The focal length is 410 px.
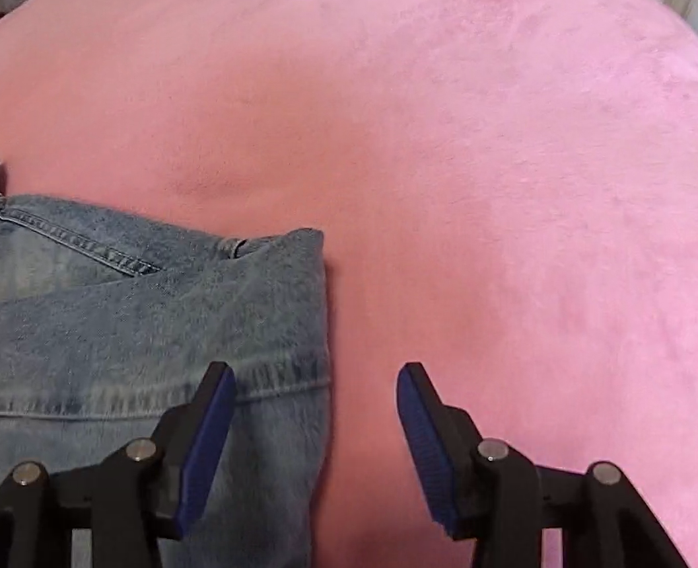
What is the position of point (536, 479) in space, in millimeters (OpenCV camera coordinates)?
(39, 40, 69)

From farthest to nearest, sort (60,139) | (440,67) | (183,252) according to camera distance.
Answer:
(60,139) → (440,67) → (183,252)

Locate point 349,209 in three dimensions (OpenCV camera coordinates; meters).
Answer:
(0.000, -0.033, 0.178)

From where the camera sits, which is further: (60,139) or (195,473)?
(60,139)

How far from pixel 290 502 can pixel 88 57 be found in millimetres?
463

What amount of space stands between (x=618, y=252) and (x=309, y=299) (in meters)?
0.14

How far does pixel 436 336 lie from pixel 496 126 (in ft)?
0.38

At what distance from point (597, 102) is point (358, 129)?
0.15 meters

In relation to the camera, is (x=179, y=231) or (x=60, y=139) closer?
(x=179, y=231)

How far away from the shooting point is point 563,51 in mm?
211

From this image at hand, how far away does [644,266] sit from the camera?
145 millimetres

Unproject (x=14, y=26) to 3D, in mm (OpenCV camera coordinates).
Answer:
(-822, -642, 582)

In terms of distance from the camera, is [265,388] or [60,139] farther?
[60,139]

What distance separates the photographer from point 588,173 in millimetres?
168

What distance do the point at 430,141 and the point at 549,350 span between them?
0.373ft

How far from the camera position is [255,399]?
0.14 meters

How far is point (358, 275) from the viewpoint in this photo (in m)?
0.16

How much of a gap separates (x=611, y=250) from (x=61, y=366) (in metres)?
0.26

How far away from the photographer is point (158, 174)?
209 mm

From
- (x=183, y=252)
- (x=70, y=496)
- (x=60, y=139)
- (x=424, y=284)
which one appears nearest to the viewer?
(x=70, y=496)

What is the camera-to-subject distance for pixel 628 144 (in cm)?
17.3

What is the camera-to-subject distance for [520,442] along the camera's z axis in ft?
0.41

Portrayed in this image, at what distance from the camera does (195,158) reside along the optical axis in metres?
0.21
